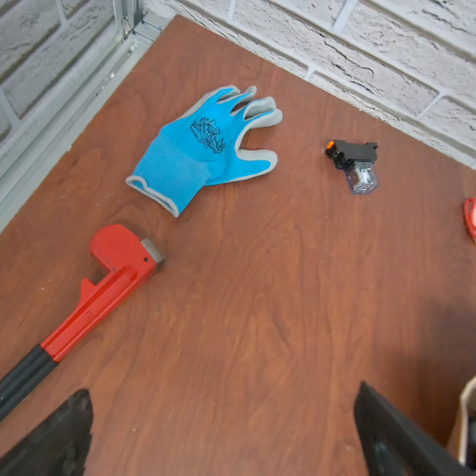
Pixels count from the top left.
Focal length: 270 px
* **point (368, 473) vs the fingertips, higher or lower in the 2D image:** Lower
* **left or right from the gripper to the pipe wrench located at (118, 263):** Left
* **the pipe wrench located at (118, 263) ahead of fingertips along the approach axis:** 14.3 centimeters
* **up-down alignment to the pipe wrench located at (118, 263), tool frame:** 3.4 centimeters down
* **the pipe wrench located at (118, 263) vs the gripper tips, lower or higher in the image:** Higher
